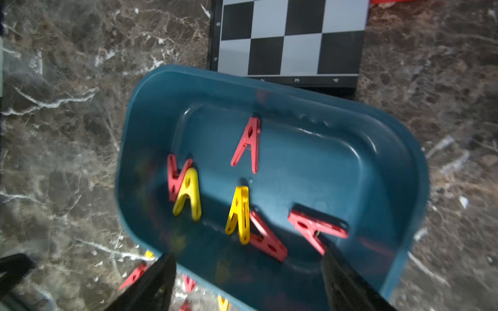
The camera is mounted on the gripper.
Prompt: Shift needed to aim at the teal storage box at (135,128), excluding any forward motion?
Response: left: 114 mm and up: 35 mm

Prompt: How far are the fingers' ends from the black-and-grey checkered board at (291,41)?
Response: 167 mm

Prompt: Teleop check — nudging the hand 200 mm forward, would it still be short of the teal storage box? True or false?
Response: false

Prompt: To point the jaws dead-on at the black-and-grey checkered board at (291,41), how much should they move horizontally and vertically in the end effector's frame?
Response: right: 39 mm and up: 107 mm

